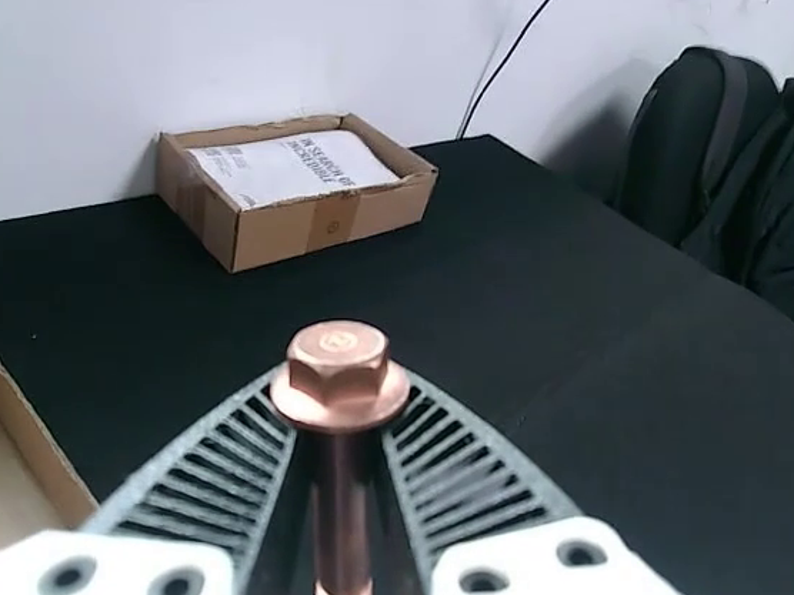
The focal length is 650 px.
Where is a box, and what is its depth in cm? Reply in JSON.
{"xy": [240, 240], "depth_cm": 46.5}
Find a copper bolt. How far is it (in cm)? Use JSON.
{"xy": [339, 388], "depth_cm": 10.6}
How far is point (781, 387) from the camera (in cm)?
59.4
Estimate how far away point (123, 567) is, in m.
0.07
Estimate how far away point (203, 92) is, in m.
0.51
